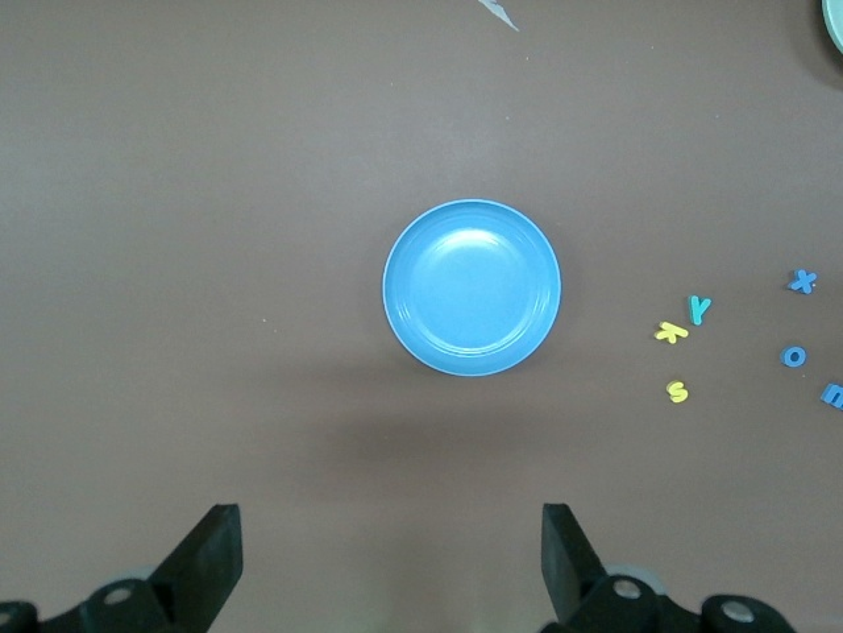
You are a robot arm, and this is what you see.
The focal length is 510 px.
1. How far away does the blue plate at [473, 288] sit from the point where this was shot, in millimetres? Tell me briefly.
The blue plate at [473, 288] lies at roughly 585 millimetres from the camera.
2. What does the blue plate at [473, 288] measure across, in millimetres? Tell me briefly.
The blue plate at [473, 288] is roughly 199 millimetres across.
